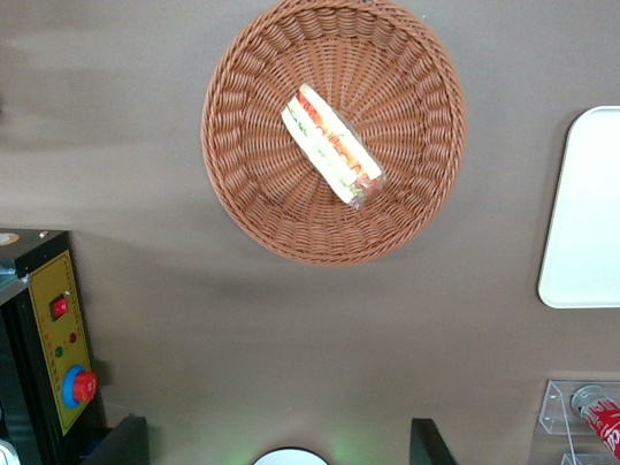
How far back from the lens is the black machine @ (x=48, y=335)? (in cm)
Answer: 54.3cm
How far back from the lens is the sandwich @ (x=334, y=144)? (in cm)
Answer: 45.8cm
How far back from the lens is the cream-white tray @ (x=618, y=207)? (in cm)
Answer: 57.8cm
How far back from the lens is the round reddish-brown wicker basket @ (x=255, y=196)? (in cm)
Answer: 55.4cm
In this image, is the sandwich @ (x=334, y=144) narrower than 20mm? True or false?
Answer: false
